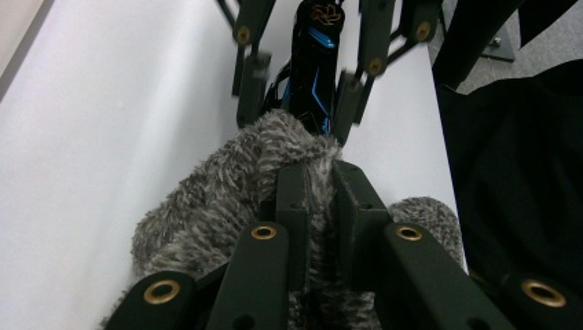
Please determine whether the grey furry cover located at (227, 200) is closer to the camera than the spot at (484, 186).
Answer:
Yes
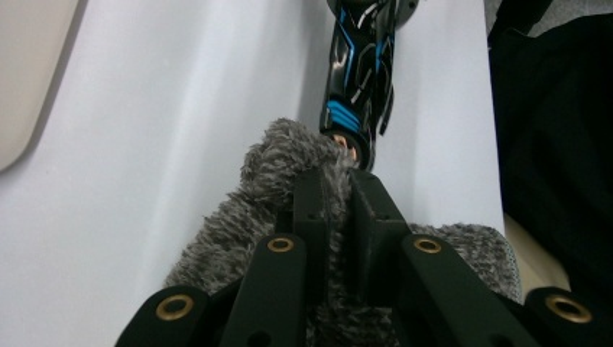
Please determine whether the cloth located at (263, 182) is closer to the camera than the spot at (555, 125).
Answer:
Yes
